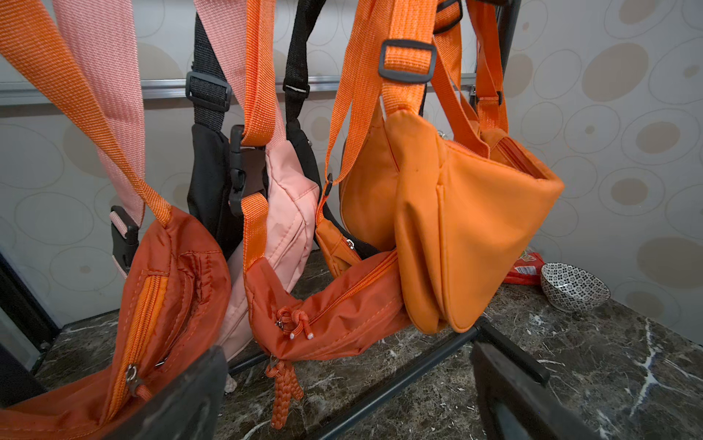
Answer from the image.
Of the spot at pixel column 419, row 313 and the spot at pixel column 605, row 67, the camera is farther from the spot at pixel column 605, row 67.
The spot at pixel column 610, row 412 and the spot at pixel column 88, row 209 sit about 97.2 centimeters from each other.
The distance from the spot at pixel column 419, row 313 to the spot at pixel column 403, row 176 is 9.6 centimeters.
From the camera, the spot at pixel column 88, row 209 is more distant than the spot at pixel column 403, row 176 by 32.4 centimeters.
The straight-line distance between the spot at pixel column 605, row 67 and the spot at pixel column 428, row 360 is 71.7 centimeters.
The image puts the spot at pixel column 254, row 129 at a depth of 18.1 centimeters.
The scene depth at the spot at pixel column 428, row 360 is 41.2 centimeters.
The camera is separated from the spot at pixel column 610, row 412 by 37.3 centimeters.
